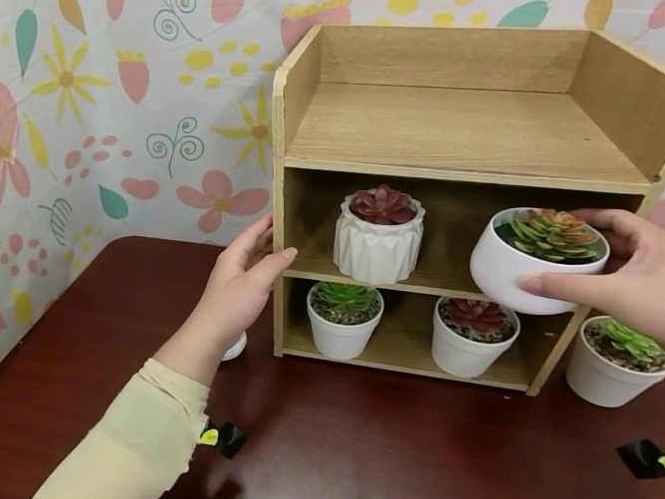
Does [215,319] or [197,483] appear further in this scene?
[197,483]

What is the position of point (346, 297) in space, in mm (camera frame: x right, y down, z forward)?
(15, 62, 570)

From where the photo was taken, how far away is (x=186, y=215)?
2.598 ft

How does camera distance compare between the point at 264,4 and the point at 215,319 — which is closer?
the point at 215,319

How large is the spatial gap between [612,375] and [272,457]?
38.8 centimetres

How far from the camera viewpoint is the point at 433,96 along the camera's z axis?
0.593 m

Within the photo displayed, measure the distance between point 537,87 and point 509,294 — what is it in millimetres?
338

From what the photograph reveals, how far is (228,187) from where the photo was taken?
2.445 ft

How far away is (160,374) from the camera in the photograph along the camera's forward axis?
400mm

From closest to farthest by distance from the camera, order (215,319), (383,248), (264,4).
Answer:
(215,319)
(383,248)
(264,4)

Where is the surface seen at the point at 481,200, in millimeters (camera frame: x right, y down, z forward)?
(200, -75, 673)

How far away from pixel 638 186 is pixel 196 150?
0.544 meters

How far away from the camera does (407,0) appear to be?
0.566 meters

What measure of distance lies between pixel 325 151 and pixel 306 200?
19.2cm

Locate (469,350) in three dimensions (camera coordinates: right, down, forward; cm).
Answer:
(15.5, 12.8, 57.1)

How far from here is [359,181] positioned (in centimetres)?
66.6

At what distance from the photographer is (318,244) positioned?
1.866 ft

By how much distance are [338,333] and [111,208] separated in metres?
0.485

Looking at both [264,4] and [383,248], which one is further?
[264,4]

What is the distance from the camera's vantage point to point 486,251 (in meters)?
0.434

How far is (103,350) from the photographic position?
23.72 inches

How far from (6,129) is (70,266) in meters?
0.303

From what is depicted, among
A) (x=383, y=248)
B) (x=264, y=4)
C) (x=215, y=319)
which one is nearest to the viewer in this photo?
(x=215, y=319)
